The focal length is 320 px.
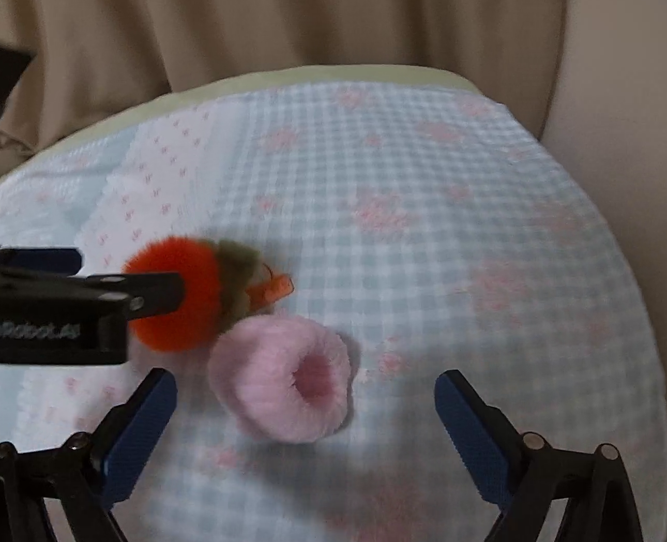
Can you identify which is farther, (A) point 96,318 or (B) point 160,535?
(B) point 160,535

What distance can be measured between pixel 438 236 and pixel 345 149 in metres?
0.130

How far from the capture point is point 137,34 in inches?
15.92

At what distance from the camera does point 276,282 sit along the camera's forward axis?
0.664 feet

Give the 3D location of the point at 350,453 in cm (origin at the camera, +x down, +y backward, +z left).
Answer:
(9.1, -14.2, -1.1)

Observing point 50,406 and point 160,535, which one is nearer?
point 160,535

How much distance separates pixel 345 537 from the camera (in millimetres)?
115

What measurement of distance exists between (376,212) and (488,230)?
0.086 m

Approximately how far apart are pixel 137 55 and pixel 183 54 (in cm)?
11.1

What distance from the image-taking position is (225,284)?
167 millimetres

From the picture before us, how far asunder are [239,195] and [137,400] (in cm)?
21.2

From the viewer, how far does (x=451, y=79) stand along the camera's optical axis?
412 mm

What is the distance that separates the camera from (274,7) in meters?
0.398

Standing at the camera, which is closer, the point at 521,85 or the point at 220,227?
the point at 220,227

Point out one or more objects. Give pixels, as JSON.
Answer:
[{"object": "pink fluffy ring", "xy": [284, 378]}]

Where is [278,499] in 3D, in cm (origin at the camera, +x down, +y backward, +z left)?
(11.5, -13.0, 2.5)

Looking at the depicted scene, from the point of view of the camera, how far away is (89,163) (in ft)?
1.146

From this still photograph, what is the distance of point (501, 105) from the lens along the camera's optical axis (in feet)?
1.132
